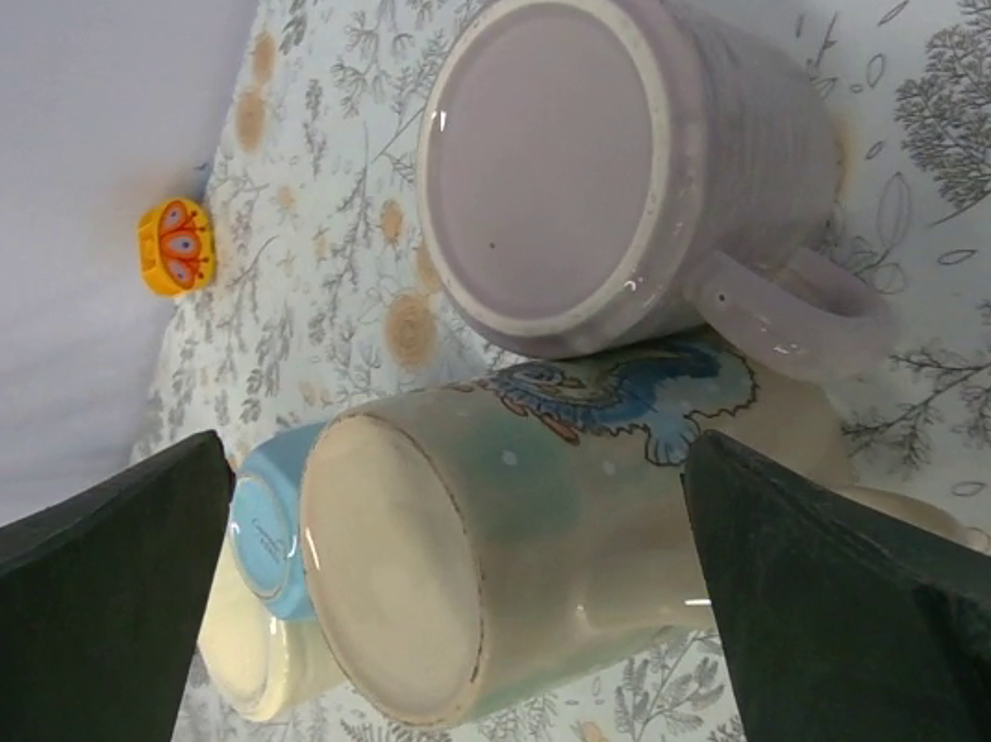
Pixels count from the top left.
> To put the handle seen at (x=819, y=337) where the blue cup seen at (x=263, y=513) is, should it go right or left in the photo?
left
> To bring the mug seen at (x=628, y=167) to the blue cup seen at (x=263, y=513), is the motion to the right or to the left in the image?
left
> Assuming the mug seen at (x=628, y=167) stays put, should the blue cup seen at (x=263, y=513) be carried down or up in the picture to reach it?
up
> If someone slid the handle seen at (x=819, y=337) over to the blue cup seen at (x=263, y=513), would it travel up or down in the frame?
down
